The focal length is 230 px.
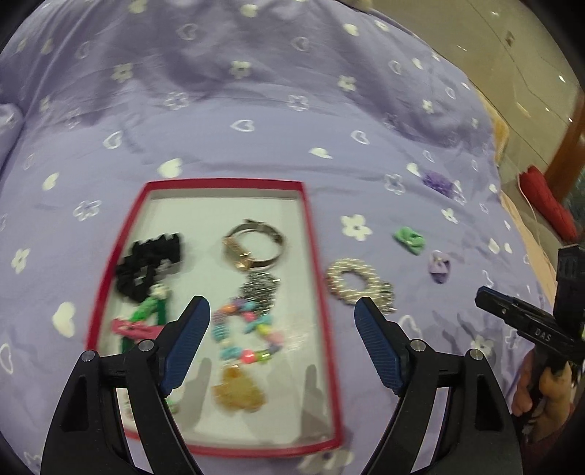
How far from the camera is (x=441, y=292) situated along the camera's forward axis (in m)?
0.248

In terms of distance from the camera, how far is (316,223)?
0.283m

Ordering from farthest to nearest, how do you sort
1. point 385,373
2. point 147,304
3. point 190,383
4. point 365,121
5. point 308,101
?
1. point 365,121
2. point 308,101
3. point 147,304
4. point 190,383
5. point 385,373

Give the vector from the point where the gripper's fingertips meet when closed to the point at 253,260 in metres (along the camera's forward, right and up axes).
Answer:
(0.085, -0.027, 0.015)

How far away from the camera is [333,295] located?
223 mm

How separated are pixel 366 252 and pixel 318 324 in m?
0.119

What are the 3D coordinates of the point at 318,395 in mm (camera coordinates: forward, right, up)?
(155, 31, -131)

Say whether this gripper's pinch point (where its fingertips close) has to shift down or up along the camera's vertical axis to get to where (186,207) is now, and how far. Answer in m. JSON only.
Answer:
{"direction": "up", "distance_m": 0.077}

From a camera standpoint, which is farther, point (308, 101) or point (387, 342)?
point (308, 101)

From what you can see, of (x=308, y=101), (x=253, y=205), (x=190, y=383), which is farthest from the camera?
(x=308, y=101)

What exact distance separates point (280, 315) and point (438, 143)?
2.119 ft

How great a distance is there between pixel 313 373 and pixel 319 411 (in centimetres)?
3.7

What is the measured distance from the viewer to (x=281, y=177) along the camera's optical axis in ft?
1.046

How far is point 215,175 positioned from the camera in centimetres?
30.9

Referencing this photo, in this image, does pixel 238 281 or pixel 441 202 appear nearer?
pixel 238 281

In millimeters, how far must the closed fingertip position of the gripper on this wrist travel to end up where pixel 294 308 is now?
83

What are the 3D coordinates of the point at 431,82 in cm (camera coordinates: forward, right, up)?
(42.2, 43.4, 45.8)

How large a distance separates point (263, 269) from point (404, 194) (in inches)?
11.40

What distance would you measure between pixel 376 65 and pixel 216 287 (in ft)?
1.880

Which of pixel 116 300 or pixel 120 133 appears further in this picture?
pixel 120 133

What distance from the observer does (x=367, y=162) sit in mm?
378

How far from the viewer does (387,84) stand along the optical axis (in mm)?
409

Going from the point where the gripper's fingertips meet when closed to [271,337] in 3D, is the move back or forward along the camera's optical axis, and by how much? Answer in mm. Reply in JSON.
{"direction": "forward", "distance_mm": 54}

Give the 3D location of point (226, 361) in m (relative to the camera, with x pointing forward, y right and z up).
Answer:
(0.169, -0.048, -0.103)

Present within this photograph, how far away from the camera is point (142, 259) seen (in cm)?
19.8

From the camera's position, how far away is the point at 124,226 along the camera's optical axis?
21.1cm

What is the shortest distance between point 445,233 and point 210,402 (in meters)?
0.414
